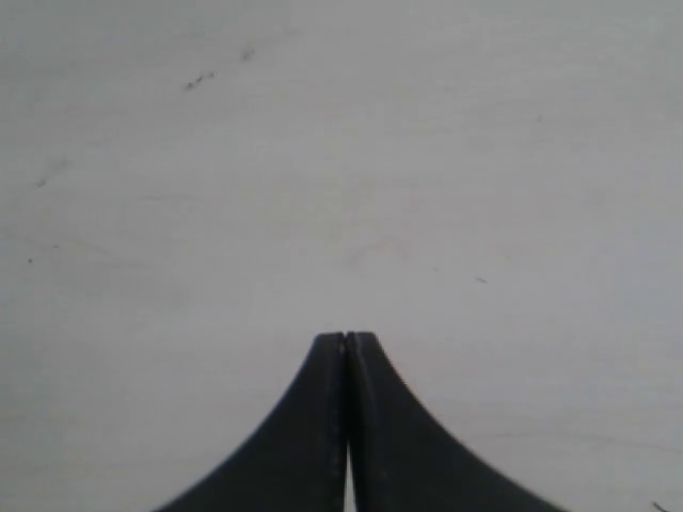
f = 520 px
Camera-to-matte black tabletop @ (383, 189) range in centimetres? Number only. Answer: Not visible
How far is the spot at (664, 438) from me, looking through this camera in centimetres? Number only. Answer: 18.4
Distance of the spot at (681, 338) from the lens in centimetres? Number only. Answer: 19.4
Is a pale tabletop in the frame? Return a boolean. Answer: True
